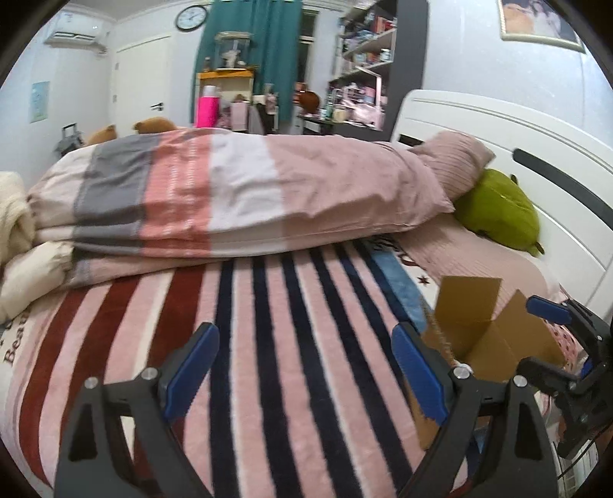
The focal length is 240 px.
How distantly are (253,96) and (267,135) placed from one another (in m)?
2.081

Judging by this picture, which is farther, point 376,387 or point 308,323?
point 308,323

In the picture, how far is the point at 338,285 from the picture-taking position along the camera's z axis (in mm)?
485

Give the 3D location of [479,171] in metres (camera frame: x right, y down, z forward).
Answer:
(0.531, -0.267, 0.530)

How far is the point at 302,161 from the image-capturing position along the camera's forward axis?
0.546 meters

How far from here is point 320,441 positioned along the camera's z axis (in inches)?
8.94

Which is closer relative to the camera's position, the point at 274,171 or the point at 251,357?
the point at 251,357

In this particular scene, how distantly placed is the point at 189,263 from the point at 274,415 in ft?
1.160

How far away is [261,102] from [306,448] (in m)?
2.730

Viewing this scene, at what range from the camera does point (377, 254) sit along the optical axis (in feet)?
1.953

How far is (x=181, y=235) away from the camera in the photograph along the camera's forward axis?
433 mm

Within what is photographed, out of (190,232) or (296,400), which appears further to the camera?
(190,232)

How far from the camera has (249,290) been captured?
0.444 m

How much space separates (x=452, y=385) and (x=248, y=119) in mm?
2595

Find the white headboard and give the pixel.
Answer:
(497, 138)

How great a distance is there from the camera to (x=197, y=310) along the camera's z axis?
1.248ft

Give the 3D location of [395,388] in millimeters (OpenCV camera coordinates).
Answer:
(135, 193, 294)

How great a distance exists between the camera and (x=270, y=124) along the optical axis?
1795mm

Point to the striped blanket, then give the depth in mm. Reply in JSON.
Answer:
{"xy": [268, 326], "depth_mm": 378}
